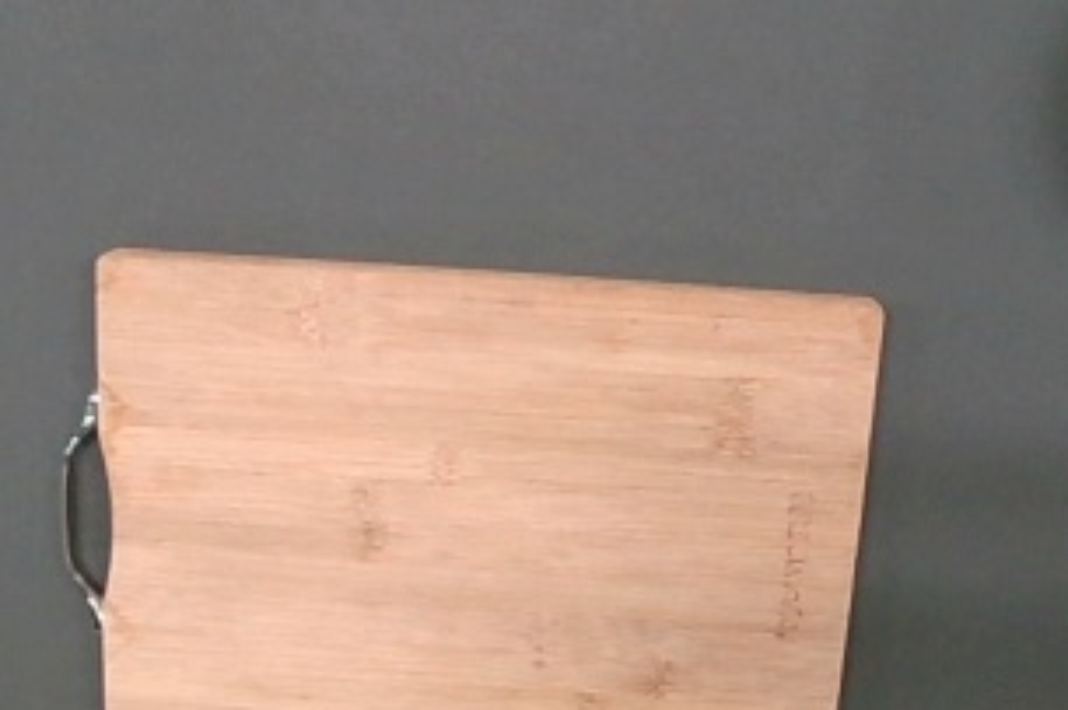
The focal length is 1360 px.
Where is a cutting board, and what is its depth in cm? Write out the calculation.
Position in the image: (470, 529)
Endpoints: (115, 508), (852, 557)
Apparent size = √((852 - 115)² + (557 - 508)²) = 739 px
Real size ≈ 32.5 cm
Depth = focal length · real size / apparent size = 1360 · 32.5 / 739 = 59.8 cm
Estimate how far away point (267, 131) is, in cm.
57.1
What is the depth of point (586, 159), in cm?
57.1
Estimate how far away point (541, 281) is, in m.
0.571
